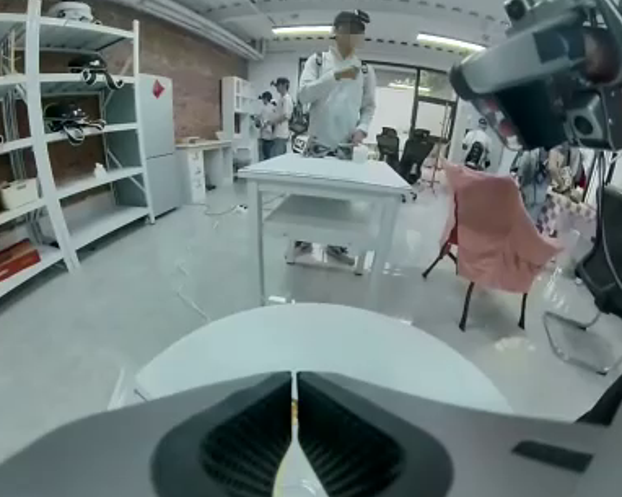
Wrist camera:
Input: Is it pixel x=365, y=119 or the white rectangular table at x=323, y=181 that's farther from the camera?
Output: pixel x=365, y=119
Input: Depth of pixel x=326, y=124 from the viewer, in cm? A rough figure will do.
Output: around 141 cm
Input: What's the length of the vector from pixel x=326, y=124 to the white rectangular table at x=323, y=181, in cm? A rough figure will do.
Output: around 79 cm
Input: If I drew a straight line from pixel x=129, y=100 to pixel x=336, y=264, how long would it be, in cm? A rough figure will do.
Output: around 234 cm
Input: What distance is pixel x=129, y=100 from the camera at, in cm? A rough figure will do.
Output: around 169 cm
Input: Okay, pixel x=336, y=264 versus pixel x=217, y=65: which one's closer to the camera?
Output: pixel x=336, y=264
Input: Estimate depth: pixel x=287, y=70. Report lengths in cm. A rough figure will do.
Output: around 430 cm
